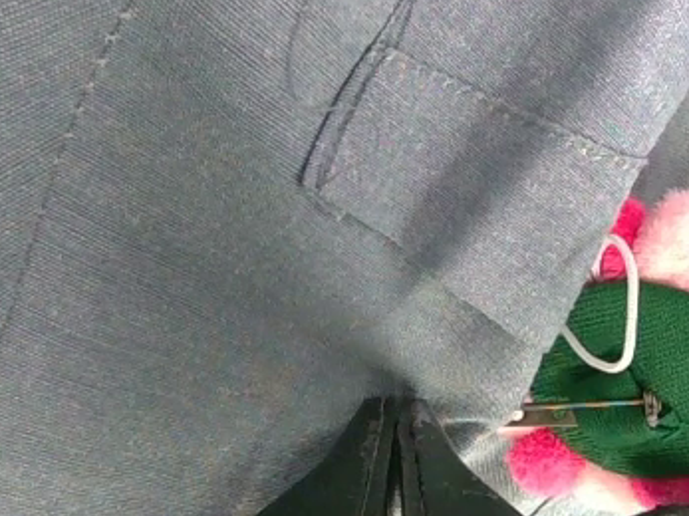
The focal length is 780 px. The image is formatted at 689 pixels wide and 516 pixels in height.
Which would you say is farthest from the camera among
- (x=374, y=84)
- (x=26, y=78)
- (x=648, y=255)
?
(x=648, y=255)

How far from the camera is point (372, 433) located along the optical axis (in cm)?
12.0

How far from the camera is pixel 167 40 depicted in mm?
95

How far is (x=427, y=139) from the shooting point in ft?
0.38

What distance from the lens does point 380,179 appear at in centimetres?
11.5

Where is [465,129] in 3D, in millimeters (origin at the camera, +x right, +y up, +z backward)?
(18, 19, -117)

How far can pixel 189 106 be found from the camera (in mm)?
99

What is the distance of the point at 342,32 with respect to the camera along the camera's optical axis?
0.11 m

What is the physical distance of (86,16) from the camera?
0.294 feet

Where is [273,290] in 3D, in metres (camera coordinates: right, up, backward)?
(-0.010, -0.005, -0.116)

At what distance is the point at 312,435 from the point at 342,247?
0.04m

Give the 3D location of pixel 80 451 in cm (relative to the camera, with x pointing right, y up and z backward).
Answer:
(-3.8, -2.8, -11.1)

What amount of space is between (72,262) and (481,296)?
6.1 centimetres

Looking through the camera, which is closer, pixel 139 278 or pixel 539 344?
pixel 139 278

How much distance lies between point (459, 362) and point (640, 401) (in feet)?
0.11

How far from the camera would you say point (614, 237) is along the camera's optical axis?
129 mm

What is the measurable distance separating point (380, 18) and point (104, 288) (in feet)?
0.17

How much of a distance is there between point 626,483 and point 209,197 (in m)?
0.10

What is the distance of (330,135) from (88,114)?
1.27 inches

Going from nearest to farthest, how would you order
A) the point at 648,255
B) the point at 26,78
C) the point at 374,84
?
the point at 26,78
the point at 374,84
the point at 648,255

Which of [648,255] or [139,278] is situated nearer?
[139,278]

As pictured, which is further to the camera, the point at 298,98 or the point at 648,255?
the point at 648,255

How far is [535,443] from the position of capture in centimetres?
14.6
